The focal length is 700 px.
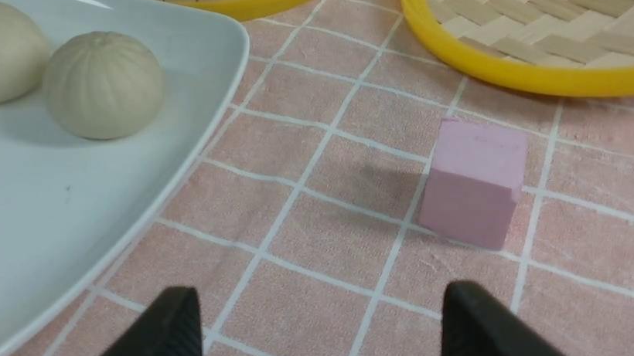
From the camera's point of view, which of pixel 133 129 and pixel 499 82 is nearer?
pixel 133 129

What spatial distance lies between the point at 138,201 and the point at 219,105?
5.9cm

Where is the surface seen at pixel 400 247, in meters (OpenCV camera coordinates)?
(0.033, 0.028, 0.285)

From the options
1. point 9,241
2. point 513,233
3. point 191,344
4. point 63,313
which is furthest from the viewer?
point 513,233

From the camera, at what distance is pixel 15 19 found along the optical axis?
32.5 centimetres

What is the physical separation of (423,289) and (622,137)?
142 millimetres

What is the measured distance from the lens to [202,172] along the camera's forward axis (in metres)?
0.31

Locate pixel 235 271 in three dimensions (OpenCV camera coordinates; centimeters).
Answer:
(-3.2, 3.6, 27.1)

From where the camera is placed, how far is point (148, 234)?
0.924 ft

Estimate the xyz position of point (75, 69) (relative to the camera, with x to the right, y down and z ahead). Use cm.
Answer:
(-10.2, -4.6, 29.3)

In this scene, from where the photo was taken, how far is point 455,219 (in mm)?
284

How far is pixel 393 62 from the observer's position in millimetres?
379

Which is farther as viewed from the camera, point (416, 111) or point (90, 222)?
point (416, 111)

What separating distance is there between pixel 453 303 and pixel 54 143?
250 mm

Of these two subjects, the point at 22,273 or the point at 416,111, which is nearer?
the point at 22,273

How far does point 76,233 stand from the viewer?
278 mm

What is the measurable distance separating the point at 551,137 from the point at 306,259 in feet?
0.47

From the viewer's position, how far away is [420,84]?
365 mm

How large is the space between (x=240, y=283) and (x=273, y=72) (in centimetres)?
13.8

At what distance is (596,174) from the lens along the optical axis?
322mm

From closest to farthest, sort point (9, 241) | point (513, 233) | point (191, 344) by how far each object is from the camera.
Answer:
point (191, 344) < point (9, 241) < point (513, 233)

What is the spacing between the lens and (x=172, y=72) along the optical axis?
0.35 meters

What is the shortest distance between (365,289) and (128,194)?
107 mm
